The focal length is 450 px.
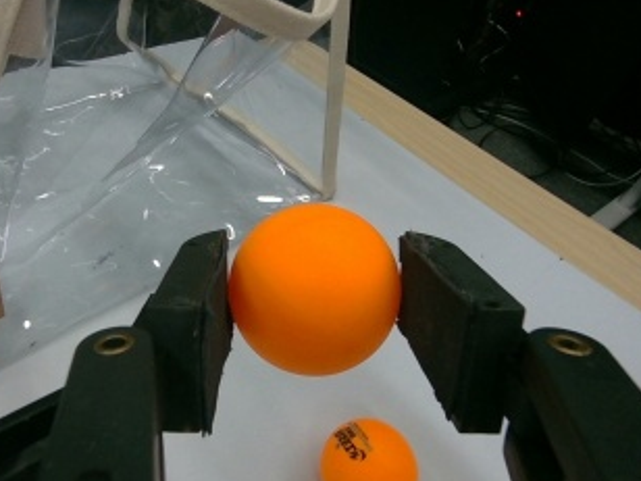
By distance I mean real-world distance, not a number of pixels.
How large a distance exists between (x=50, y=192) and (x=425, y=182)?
0.276m

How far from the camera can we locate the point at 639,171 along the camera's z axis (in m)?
1.489

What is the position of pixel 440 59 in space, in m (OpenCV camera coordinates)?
(0.387, -0.593, 1.519)

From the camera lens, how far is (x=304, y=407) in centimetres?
22.4

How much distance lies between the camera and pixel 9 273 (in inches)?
9.50

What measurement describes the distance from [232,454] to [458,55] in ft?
5.393

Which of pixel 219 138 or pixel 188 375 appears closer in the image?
pixel 188 375

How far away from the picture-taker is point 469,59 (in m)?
1.669

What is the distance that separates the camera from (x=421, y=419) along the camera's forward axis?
232mm

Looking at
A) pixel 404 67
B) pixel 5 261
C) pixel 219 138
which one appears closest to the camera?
pixel 5 261

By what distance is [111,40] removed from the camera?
0.378 meters

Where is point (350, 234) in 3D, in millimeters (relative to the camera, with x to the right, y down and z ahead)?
(6, -1, 90)

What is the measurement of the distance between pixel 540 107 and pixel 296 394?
1.757 metres

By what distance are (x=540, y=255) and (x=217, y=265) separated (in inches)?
11.83

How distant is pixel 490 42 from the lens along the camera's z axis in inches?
67.68

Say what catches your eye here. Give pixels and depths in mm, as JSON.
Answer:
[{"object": "plain orange ball", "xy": [315, 290], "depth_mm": 83}]

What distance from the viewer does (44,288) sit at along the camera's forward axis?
240 mm

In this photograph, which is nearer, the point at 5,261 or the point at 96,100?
the point at 5,261
